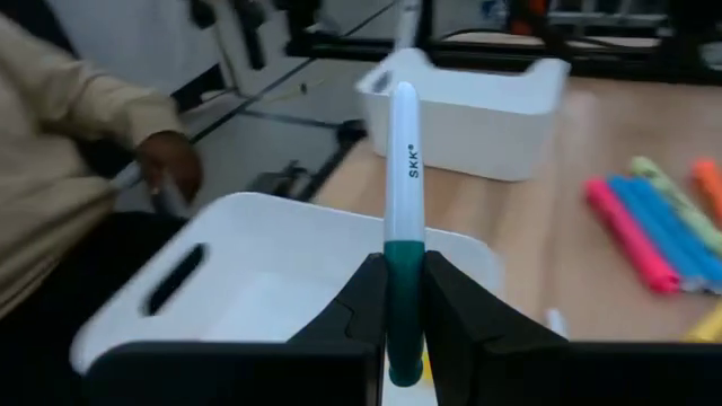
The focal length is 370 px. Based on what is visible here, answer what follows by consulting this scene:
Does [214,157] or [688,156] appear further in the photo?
[214,157]

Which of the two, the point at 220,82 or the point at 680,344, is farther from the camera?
the point at 220,82

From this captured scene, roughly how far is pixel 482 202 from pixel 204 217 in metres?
0.24

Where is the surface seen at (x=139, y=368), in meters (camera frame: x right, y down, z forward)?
(-0.022, 0.016, 0.036)

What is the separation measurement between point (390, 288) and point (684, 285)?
0.28 m

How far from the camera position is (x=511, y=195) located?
1.153ft

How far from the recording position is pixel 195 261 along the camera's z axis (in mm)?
254

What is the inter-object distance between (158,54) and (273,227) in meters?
1.78

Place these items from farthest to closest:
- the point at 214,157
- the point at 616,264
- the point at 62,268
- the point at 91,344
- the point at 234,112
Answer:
the point at 234,112
the point at 214,157
the point at 62,268
the point at 616,264
the point at 91,344

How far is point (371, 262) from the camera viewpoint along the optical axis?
0.310ft

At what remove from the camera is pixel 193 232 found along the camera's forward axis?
0.24 metres

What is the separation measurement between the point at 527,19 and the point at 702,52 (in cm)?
21.8

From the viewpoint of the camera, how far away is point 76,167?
1.496 ft

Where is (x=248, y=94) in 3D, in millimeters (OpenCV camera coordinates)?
(-611, -602, 1989)

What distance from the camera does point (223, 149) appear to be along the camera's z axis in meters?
1.60

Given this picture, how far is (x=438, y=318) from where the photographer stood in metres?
0.08

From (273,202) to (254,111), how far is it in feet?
5.72

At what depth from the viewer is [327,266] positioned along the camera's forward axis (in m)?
0.28

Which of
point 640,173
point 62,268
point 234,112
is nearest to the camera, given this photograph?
point 640,173

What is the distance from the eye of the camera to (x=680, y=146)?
38.1 cm

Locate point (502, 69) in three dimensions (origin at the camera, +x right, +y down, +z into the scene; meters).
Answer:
(0.219, -0.210, 0.566)

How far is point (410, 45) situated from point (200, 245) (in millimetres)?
434

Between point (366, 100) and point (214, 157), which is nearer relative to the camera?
point (366, 100)
